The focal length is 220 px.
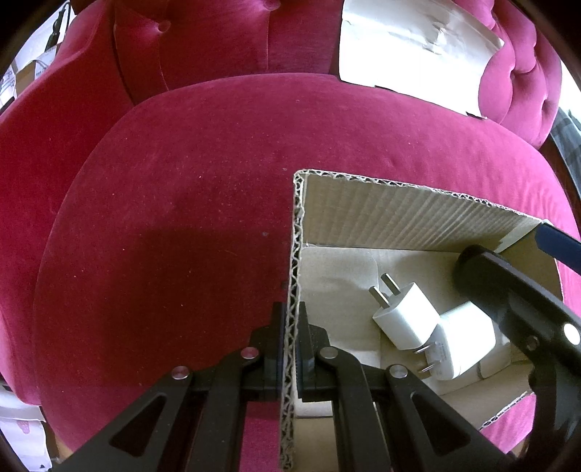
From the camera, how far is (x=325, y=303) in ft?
0.44

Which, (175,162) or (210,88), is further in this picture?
(210,88)

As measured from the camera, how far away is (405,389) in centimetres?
5.6

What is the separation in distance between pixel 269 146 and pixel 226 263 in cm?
11.9

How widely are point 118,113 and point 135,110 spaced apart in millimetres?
46

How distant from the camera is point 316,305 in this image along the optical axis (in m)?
0.13

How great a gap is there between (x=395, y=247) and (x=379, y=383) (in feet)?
0.35

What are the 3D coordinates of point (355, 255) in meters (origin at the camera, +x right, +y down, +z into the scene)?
(0.047, 0.003, 0.147)

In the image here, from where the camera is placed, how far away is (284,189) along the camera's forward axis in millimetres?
171

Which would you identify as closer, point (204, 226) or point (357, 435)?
point (357, 435)

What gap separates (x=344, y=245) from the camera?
14.8 cm

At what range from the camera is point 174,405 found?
0.05 m

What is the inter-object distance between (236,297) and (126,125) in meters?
0.33

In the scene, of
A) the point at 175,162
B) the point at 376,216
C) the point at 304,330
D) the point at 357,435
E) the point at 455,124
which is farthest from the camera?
the point at 455,124

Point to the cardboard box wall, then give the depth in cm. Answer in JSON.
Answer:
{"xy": [293, 290], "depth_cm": 7.7}

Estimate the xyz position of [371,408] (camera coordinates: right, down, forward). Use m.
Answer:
(0.025, 0.046, 0.050)

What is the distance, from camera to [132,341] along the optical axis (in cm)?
12.4

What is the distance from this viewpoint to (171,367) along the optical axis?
0.12 m
